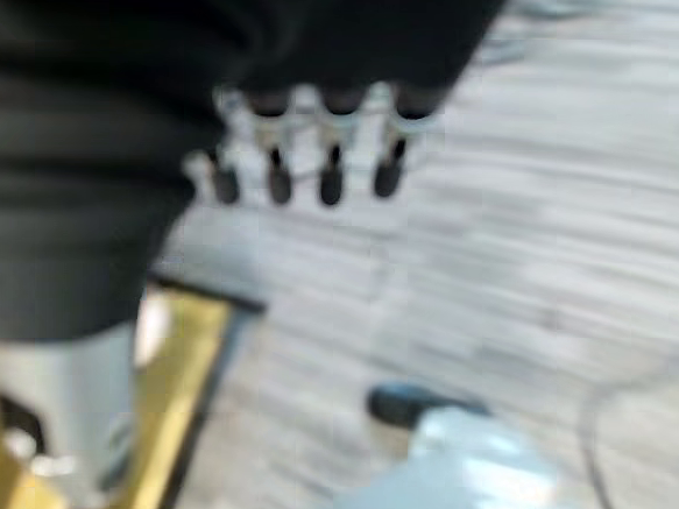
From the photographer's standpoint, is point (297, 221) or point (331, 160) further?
point (297, 221)

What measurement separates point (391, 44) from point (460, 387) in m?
0.561

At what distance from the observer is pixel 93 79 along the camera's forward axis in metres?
0.051

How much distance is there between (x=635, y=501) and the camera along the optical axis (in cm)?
49.8

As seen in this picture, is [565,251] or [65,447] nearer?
[65,447]

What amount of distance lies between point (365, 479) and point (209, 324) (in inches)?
13.02

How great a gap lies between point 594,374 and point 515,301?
0.456ft

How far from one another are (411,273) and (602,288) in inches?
10.62

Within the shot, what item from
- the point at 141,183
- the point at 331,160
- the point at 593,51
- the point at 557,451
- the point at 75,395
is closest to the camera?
the point at 141,183

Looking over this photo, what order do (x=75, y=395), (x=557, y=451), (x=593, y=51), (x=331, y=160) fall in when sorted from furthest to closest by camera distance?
(x=593, y=51) > (x=557, y=451) > (x=331, y=160) > (x=75, y=395)

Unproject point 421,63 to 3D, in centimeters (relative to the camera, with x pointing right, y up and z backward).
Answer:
(1.9, 4.6, -9.1)

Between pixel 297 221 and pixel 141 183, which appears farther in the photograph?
pixel 297 221

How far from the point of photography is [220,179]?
154mm

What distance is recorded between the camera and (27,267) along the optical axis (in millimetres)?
64

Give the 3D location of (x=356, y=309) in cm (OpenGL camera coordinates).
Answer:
(2.8, -9.1, -61.0)

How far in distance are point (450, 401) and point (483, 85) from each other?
1.752 ft

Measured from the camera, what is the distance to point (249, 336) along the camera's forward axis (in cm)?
62.7

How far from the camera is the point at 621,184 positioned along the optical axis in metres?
0.597

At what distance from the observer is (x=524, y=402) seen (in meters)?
0.543

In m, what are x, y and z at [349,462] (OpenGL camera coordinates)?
(0.015, -0.319, -0.561)

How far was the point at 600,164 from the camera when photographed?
60.9cm

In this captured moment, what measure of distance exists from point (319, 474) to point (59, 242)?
0.609 metres

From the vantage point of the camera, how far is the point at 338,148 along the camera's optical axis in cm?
15.5
